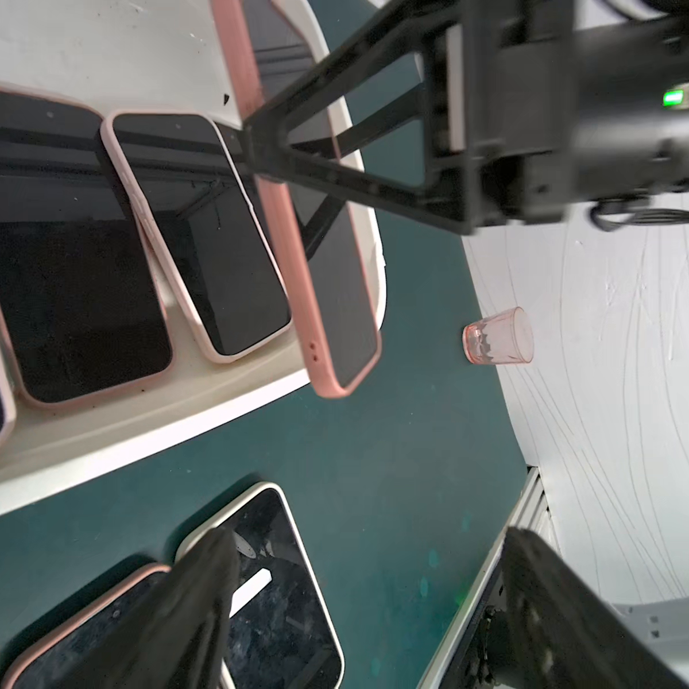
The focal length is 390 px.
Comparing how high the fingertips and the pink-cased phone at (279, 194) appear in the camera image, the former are lower.
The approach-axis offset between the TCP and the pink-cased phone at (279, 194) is 91 millimeters.
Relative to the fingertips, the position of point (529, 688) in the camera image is lower.
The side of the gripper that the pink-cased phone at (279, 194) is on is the left.
